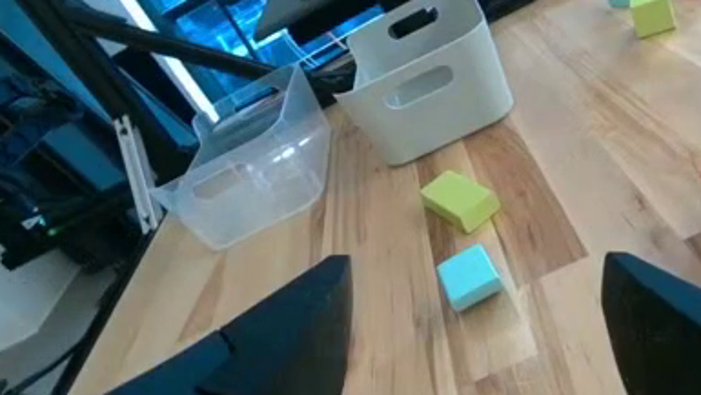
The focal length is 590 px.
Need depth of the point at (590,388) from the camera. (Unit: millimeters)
257 mm
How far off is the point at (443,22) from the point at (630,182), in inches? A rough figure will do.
14 in
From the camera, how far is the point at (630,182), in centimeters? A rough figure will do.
34 cm
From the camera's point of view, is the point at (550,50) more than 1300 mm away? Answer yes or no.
no
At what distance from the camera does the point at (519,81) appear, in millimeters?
530 mm
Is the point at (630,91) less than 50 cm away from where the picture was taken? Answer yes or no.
yes
